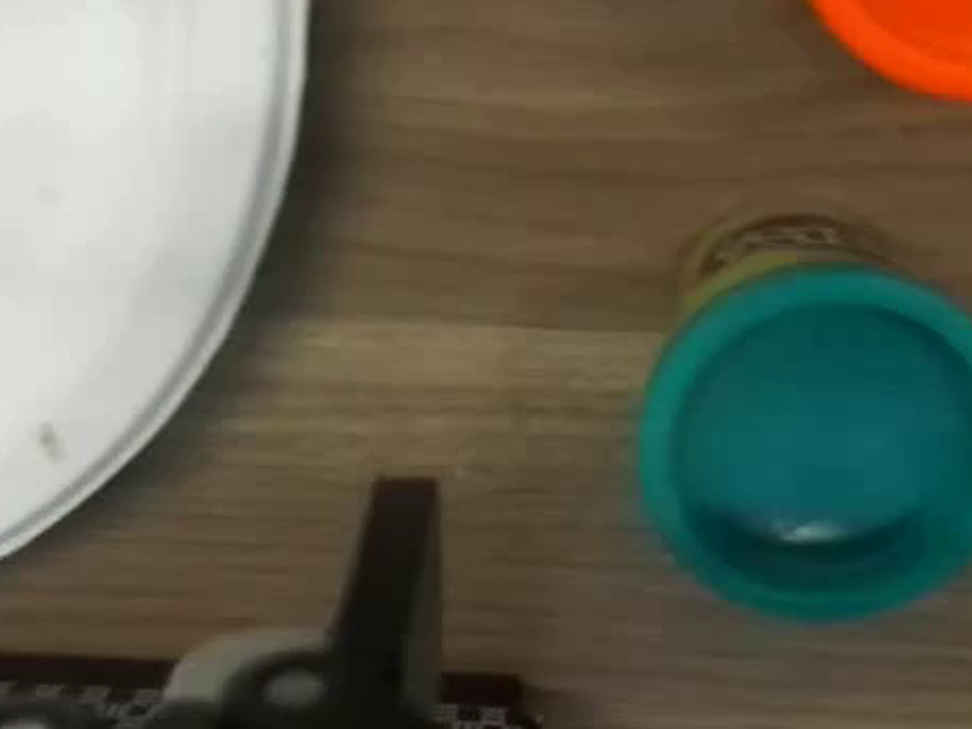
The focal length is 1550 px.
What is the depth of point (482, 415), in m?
0.264
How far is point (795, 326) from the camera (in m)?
0.204
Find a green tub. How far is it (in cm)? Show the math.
Position in the image: (833, 440)
Endpoints: (767, 613), (896, 269)
Size in the image = sqrt((896 - 767)^2 + (613 - 269)^2) = 367 px
True size ≈ 5.1 cm
Distance = focal length * true size / size in the image = 1550 * 5.1 / 367 = 21.5 cm
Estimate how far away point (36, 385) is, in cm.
24.9
